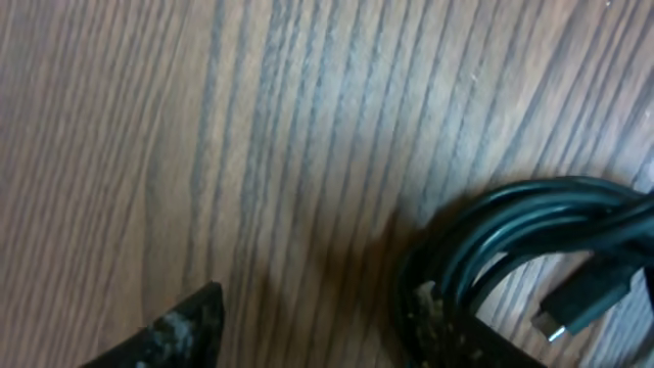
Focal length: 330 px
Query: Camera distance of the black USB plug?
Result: I'd say 110 mm.
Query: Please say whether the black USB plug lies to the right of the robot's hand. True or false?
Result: True
